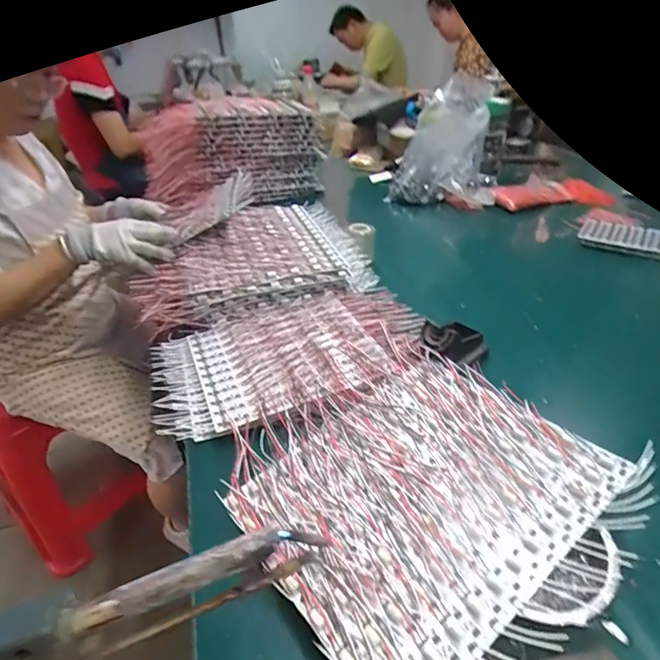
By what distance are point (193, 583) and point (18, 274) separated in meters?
0.72

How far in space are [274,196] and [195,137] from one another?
22.6 cm

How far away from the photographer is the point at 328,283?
66.7cm

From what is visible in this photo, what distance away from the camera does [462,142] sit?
102.5 cm

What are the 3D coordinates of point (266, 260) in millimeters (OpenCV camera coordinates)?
(-97, -106, 682)

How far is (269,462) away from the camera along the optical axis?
1.493 ft

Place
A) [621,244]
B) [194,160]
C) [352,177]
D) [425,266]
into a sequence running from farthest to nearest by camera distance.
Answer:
[352,177], [425,266], [194,160], [621,244]

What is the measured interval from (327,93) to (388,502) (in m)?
2.42

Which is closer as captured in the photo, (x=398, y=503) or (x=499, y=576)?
(x=499, y=576)

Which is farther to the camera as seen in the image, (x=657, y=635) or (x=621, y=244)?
(x=621, y=244)

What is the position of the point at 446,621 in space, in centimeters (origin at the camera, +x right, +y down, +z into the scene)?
(8.1, 20.3, 31.1)

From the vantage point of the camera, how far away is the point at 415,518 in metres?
0.38

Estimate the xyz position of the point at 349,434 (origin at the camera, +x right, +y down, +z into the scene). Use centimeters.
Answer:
(2.0, 10.9, 46.9)

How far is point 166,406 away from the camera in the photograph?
21.01 inches

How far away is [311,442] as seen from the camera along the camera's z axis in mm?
467

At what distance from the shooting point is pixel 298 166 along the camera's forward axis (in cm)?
108.7

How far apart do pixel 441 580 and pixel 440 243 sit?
873 mm

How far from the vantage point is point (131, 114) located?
3.647 feet

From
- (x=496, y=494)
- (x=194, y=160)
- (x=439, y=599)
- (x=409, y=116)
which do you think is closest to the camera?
(x=439, y=599)

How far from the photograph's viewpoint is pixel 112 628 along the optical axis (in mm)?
179

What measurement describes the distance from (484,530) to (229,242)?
0.56 m

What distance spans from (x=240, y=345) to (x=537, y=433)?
1.210 ft

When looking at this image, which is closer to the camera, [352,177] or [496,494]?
[496,494]
